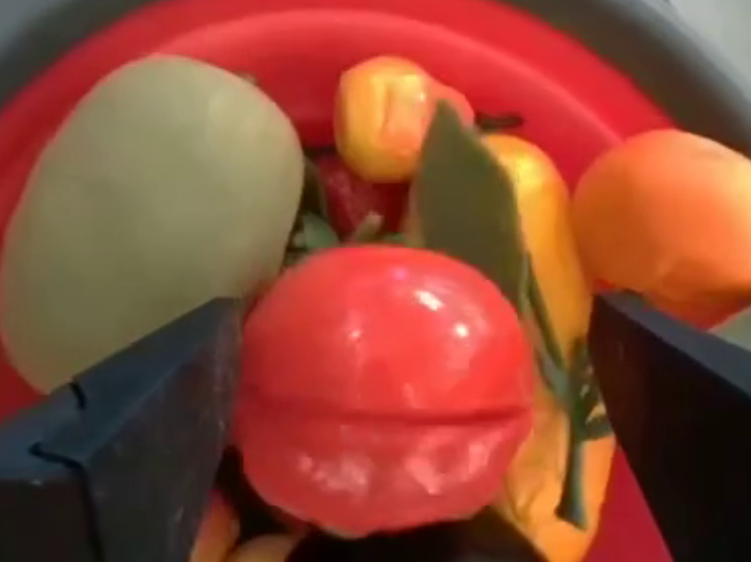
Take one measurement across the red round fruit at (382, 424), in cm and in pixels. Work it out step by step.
True span ≈ 4.6 cm
Opposite edges: (369, 534), (403, 248)
Span in the image = √((403 - 369)² + (534 - 248)²) = 288 px
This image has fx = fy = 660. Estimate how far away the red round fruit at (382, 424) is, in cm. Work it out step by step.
Depth = focal length × true span / span in the image = 660 × 4.6 / 288 = 10.5 cm
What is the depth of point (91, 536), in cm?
6.0
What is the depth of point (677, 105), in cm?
15.1
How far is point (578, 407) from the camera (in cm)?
13.5
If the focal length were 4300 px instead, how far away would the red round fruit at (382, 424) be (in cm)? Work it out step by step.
Depth = focal length × true span / span in the image = 4300 × 4.6 / 288 = 68.7 cm
